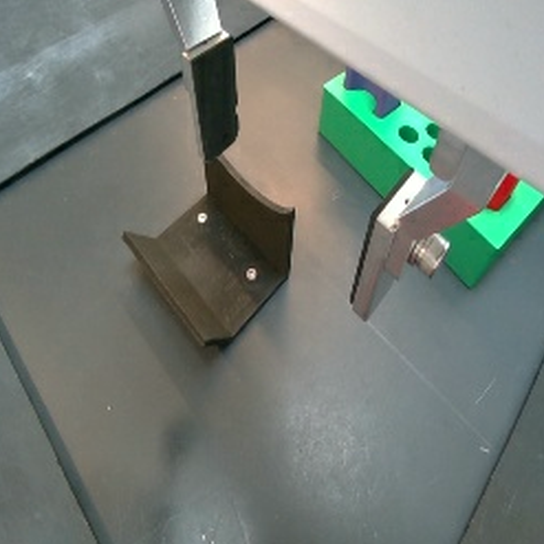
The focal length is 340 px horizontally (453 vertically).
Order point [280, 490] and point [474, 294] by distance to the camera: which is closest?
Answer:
Point [280, 490].
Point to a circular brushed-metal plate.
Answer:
Not in frame.
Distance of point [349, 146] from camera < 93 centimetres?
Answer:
Yes.
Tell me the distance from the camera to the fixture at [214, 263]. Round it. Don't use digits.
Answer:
Thirty-four centimetres.
